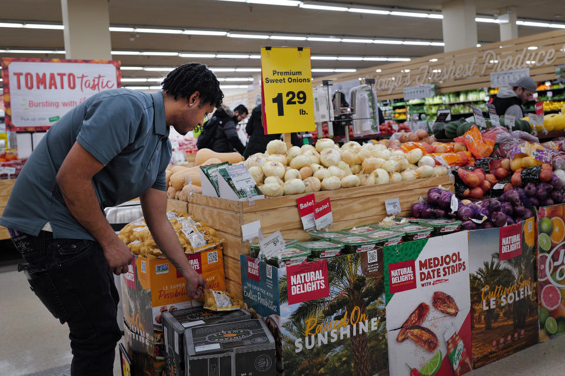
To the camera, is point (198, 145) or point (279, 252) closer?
point (279, 252)

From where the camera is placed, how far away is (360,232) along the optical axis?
231 centimetres

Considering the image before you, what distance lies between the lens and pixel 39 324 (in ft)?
11.4

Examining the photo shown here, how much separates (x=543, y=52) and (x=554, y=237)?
8.12 metres

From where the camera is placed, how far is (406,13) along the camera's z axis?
42.1 ft

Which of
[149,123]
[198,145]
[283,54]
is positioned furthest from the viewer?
[198,145]

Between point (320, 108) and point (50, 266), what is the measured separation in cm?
241

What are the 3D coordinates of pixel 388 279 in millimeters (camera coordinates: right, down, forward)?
(473, 411, 2129)

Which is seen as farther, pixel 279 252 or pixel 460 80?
pixel 460 80

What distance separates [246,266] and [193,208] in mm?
726

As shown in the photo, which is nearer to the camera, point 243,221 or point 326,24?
point 243,221

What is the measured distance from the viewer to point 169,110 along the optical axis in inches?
66.4

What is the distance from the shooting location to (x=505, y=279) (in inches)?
97.8

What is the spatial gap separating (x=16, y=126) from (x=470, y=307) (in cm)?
495

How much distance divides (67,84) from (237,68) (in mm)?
14751

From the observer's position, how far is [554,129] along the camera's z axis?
456 centimetres

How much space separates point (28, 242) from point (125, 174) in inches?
15.0

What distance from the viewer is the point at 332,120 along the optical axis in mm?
3623

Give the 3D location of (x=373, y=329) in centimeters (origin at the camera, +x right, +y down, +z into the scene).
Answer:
(40, 62, 209)

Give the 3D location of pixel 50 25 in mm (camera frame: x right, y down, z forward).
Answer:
(-5573, -3913, 11414)

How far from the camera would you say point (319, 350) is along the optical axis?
1.96m

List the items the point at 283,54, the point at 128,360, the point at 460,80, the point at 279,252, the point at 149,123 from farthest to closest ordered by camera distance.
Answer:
the point at 460,80 → the point at 283,54 → the point at 128,360 → the point at 279,252 → the point at 149,123

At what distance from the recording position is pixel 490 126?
4.01 metres
